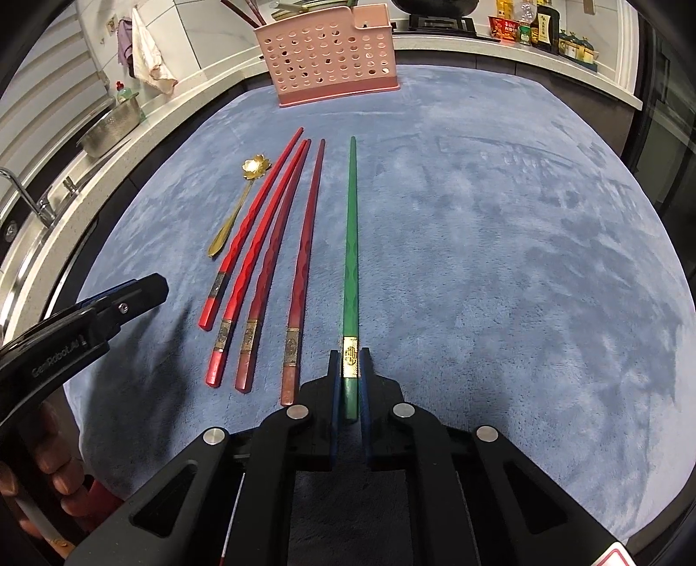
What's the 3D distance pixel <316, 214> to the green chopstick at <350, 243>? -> Roughly 41 mm.
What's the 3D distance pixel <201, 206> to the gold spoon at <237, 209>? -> Roughly 54 mm.
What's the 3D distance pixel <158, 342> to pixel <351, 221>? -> Roughly 160 mm.
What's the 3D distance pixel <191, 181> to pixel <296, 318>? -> Roughly 255 mm.
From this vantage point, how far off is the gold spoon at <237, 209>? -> Roughly 208 mm.
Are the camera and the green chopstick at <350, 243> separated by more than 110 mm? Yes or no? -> Yes.
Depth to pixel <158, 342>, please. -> Roughly 154 mm.
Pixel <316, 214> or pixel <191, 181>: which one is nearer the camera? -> Pixel <316, 214>.
